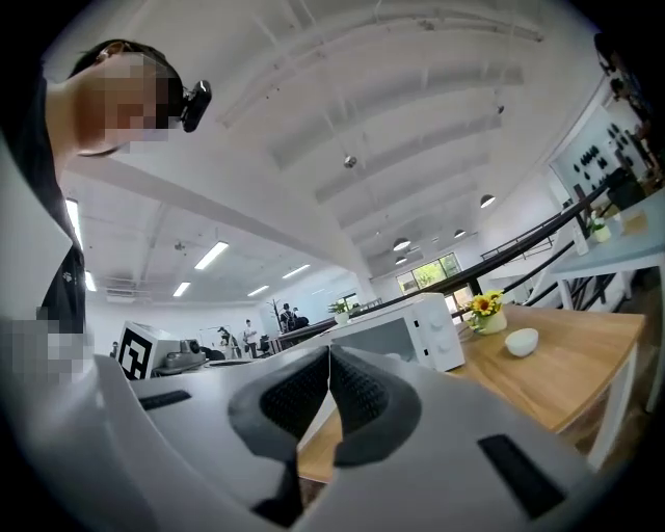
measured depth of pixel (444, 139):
2396 mm
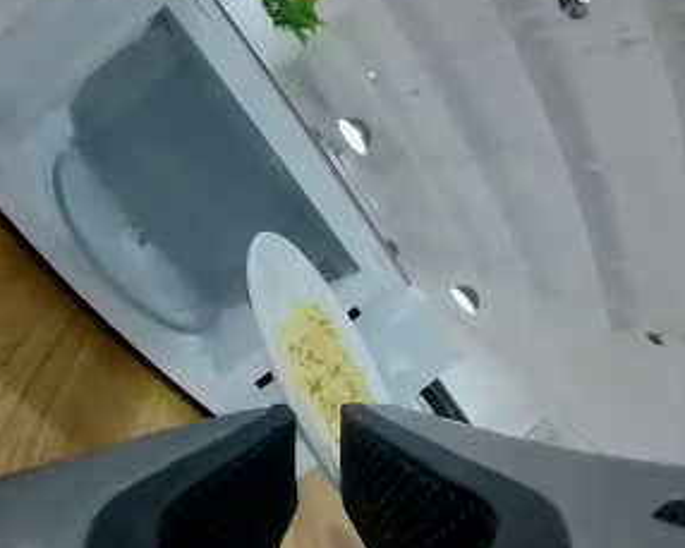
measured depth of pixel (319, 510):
434 mm
